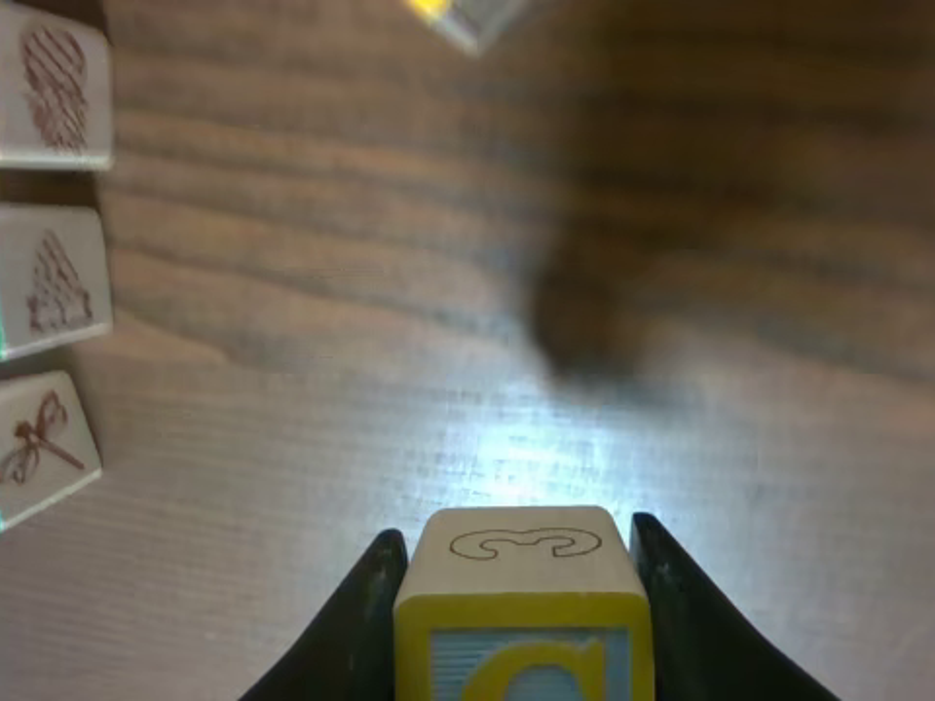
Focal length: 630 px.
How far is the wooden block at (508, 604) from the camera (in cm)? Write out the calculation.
True span ≈ 2.9 cm
Edge pixels: (396, 604), (647, 604)
Span in the image = 647 - 396 = 251 px
Distance = focal length * true span / span in the image = 630 * 2.9 / 251 = 7.3 cm
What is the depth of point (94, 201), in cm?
15.4
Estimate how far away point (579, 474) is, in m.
0.146
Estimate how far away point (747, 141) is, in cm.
12.2
